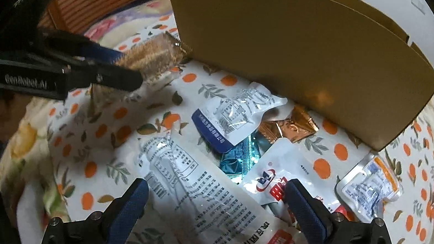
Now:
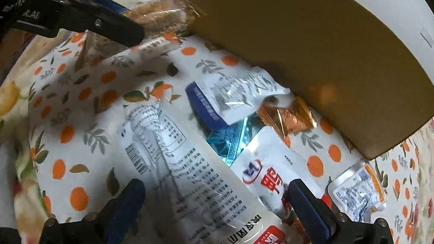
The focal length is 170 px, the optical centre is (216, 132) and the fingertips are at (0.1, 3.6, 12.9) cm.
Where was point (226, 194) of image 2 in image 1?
[237, 207]
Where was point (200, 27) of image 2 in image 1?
[195, 55]
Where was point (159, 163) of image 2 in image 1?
[177, 187]
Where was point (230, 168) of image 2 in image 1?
[239, 184]
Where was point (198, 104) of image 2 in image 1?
[204, 130]
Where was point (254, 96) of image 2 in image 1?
[254, 113]
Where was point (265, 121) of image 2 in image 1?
[266, 136]
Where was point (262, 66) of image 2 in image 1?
[259, 81]
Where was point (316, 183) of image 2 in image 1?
[323, 184]
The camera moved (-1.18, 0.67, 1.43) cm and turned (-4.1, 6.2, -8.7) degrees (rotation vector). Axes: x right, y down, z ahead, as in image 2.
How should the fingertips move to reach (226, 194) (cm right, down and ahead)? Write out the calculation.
Same point in image 1: (237, 207)
Lens distortion: small
With the camera's turn undone = (237, 207) rotated by (4.1, -6.2, 8.7) degrees = (208, 194)
Shift in x = 208 - 226 = -18 px
Pixels from centre = 208 - 216 = -8 px
Depth = (focal length · move right - pixels from centre · move ahead) / shift = (170 · (-1.18) - (-8) · 1.43) / (-18) = (-200.6 - (-11.44)) / (-18) = -189.16 / (-18) = 10.5 cm
Right of the camera ≈ 0.7 cm
Down from the camera ≈ 4.1 cm
Offset = (right, down, depth) - fingertips = (0.7, 4.1, 10.5) - (0.1, 3.6, 12.9) = (0.6, 0.5, -2.4) cm
Would closing now pinch that exact spot? yes
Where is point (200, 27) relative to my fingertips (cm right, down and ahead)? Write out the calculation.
Same point in image 1: (195, 55)
Lens distortion: too large to triangulate
Depth ≈ 19.9 cm
Right of the camera ≈ -2.1 cm
Down from the camera ≈ -14.2 cm
Offset = (right, down, depth) - fingertips = (-2.1, -14.2, 19.9) - (0.1, 3.6, 12.9) = (-2.2, -17.8, 7.0) cm
Would closing now pinch that exact spot? no
